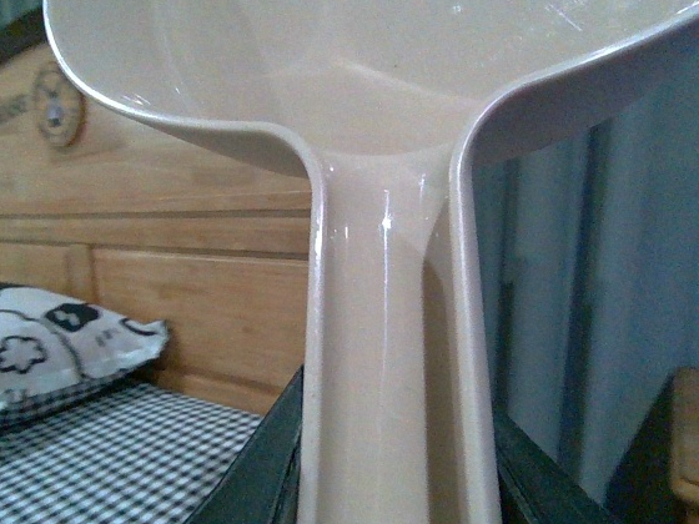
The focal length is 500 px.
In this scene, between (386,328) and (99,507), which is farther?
(99,507)

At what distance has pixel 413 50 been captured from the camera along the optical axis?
0.191 meters

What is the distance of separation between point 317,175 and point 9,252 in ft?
3.702

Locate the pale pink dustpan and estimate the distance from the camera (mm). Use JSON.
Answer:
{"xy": [385, 81], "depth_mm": 192}

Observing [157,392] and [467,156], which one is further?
[157,392]

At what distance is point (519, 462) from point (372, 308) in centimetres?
3.7

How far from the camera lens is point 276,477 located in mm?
69

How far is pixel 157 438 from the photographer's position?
2.272ft

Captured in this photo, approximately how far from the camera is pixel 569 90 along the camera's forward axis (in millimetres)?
96

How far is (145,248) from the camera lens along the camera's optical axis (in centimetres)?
83.5

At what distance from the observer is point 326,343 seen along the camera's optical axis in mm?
88

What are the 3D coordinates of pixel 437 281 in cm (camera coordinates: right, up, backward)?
(1.7, -0.4, -9.7)

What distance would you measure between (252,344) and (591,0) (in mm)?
678

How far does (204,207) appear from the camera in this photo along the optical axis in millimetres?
776

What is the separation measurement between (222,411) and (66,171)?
1.697 feet

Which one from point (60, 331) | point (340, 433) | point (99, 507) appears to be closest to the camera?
point (340, 433)

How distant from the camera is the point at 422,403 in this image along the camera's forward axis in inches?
3.47

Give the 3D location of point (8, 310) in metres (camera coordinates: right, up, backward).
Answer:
(-0.512, -0.072, -0.723)
